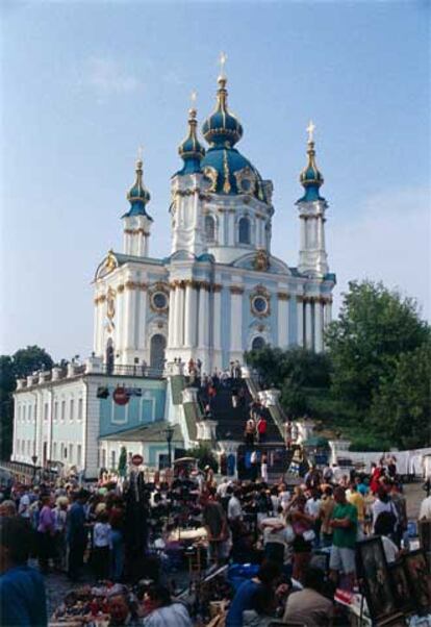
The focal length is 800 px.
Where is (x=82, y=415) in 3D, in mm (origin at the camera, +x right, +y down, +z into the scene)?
(-6265, 4791, 37750)

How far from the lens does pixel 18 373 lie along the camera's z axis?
77.1 m

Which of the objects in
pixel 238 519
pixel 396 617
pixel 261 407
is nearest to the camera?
pixel 396 617

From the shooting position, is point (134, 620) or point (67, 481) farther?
point (67, 481)

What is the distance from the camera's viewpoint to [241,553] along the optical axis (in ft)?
37.0

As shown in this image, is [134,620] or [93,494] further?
[93,494]

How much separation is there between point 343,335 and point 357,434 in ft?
24.0

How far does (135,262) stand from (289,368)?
514 inches

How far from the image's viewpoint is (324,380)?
43.1 m

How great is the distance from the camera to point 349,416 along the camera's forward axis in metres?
37.6

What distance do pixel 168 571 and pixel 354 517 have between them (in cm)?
398

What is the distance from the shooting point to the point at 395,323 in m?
38.7

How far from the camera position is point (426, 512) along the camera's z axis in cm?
1091

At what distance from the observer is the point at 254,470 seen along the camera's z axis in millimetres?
25375

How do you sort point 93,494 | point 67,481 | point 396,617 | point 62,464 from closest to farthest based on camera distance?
point 396,617 → point 93,494 → point 67,481 → point 62,464

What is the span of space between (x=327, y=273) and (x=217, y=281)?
8914 mm

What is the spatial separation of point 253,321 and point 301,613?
44.6 meters

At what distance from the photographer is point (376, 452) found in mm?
30328

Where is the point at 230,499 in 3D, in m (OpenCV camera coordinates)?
(0.26, 3.26, 14.02)

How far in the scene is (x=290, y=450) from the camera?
93.4ft

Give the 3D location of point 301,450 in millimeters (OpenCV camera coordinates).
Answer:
(3060, 4878, 28500)

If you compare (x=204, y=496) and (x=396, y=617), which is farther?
(x=204, y=496)

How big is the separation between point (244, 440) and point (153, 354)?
21.7 m
